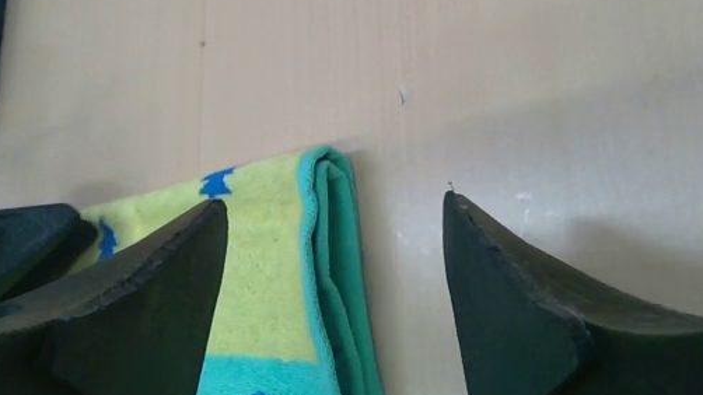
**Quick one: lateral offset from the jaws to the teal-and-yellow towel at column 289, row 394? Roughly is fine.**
From here, 2 cm left.

